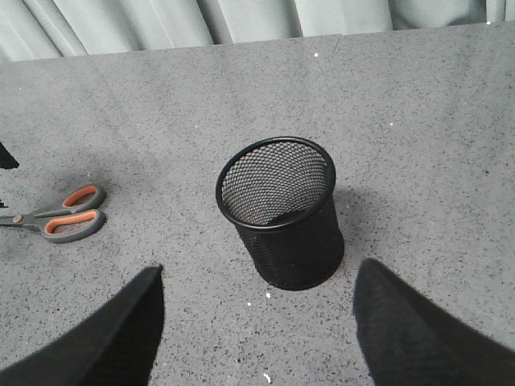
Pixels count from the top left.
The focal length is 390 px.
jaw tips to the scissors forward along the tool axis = 31 cm
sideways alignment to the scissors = left by 21 cm
